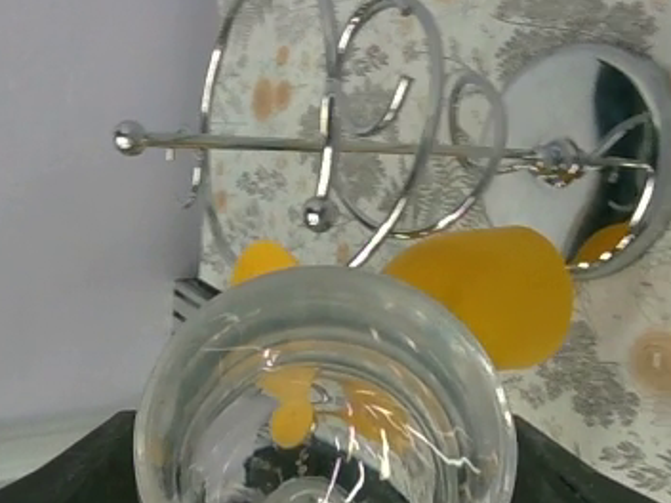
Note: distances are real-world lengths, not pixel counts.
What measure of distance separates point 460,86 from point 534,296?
0.23 metres

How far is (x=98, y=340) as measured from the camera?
3.181 feet

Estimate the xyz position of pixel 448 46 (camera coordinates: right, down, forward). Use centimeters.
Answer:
(8.6, -15.4, 58.6)

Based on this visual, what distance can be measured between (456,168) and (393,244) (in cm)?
9.1

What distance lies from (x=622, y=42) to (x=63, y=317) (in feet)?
2.39

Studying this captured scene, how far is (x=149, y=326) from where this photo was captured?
1.01 metres

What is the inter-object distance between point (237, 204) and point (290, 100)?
15.3 cm

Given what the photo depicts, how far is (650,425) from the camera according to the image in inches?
17.63

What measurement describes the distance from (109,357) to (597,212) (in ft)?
2.35

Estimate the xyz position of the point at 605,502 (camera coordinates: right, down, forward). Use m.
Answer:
(0.034, 0.031, 0.091)

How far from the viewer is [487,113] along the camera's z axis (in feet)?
1.82

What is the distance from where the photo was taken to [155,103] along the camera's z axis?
37.06 inches

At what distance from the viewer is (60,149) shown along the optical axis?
2.914 feet

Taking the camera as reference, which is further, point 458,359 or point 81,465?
point 458,359

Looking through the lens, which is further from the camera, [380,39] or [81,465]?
[380,39]

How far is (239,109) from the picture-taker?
84.9cm

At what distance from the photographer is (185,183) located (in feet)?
3.25

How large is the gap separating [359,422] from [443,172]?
47.3 centimetres

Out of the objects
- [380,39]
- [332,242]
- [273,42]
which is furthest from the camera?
[273,42]

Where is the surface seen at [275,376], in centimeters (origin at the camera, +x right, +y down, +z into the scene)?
(-1.1, 2.3, 13.6)

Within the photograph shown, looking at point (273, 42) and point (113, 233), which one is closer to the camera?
point (273, 42)

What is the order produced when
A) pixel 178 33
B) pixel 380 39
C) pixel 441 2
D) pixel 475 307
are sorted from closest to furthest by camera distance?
pixel 475 307 → pixel 441 2 → pixel 380 39 → pixel 178 33

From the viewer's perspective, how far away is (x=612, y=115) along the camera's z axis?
0.45 metres
